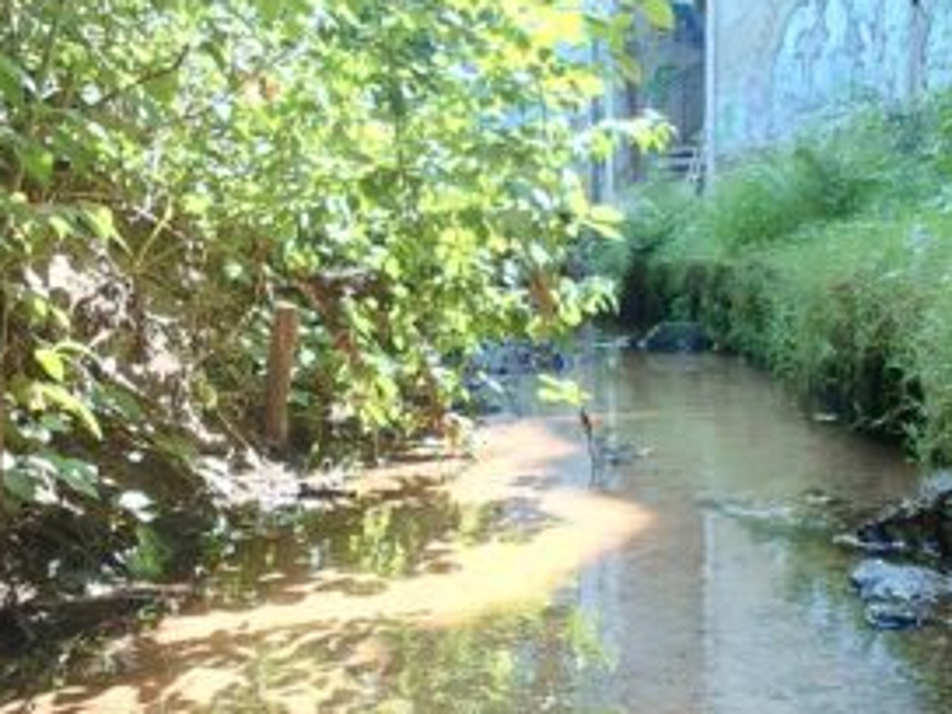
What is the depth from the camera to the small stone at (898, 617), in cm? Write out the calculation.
Edges: (865, 614), (924, 619)
Physical size across the line of sight ≈ 17.1 cm
Size in the image = √((924 − 865)² + (619 − 614)²) = 59 px
Focal length ≈ 1250 px
Distance = focal length × physical size ÷ size in the image = 1250 × 17.1 ÷ 59 = 362.3 cm
